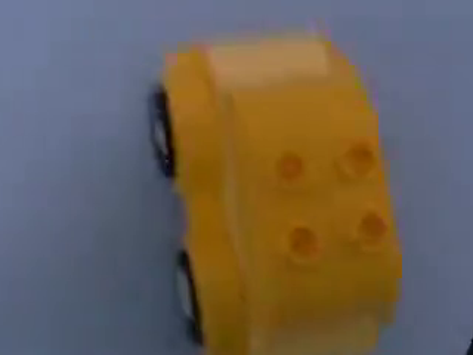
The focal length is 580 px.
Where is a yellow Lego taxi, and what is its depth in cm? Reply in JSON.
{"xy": [266, 139], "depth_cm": 12.7}
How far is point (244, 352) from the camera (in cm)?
14.1
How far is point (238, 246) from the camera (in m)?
0.14
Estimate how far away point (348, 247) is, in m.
0.13
